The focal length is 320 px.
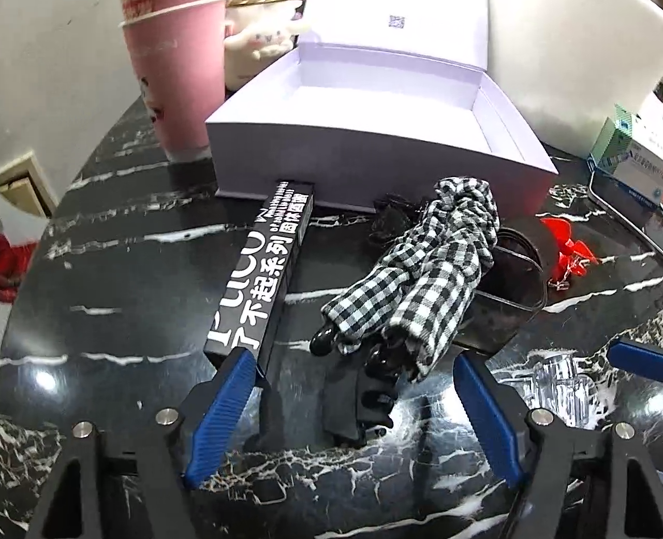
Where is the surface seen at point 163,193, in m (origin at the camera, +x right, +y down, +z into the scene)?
(-0.132, -0.059, 0.218)

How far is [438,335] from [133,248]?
0.637 feet

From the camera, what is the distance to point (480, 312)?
0.124 m

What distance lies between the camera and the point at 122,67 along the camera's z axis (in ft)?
1.446

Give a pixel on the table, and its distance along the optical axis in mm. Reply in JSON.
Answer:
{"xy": [119, 279], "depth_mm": 167}

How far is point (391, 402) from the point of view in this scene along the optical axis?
11.4 centimetres

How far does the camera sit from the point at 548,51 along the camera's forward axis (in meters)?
0.232

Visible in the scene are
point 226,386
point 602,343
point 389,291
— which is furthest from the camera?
point 602,343

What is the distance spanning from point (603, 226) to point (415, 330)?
0.275 meters

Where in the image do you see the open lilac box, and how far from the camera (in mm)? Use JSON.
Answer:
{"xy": [384, 160], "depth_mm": 174}

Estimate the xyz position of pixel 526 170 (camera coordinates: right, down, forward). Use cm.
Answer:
(11.5, -5.9, 15.7)

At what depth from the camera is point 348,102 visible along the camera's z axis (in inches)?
12.30

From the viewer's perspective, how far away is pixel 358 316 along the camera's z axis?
11.1cm

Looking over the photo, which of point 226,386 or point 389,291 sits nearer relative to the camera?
point 226,386

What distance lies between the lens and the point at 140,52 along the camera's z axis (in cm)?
15.3

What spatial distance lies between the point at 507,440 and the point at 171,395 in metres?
0.138

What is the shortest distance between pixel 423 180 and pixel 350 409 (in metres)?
0.135

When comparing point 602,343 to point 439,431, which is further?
point 602,343

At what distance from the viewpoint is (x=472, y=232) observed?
0.105m

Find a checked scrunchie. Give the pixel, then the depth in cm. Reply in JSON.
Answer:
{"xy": [424, 279], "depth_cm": 8.9}

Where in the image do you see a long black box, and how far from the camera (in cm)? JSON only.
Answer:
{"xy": [261, 279], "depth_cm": 14.6}
